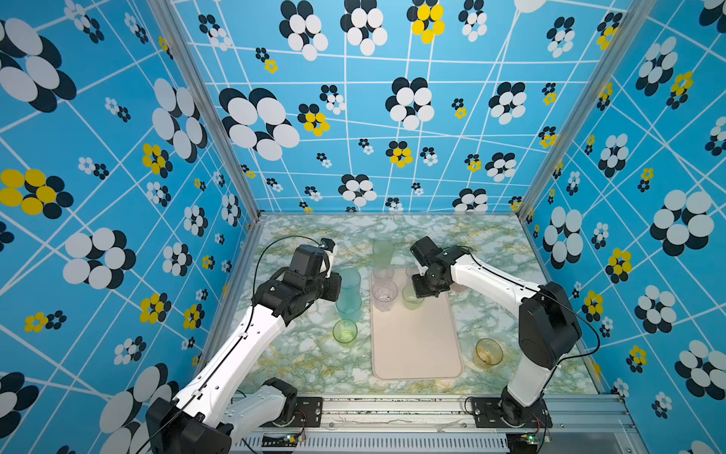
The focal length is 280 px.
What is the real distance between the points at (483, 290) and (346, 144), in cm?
71.0
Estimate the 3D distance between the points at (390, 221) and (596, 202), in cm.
70.8
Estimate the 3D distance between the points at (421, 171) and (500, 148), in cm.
29.2
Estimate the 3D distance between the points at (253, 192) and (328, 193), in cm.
31.5
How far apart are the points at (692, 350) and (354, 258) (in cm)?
91.5
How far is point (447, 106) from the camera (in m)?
0.92
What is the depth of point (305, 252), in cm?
56.4
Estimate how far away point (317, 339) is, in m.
0.88
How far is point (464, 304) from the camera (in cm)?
95.9
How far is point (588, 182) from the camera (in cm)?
89.2
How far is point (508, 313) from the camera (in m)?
0.93
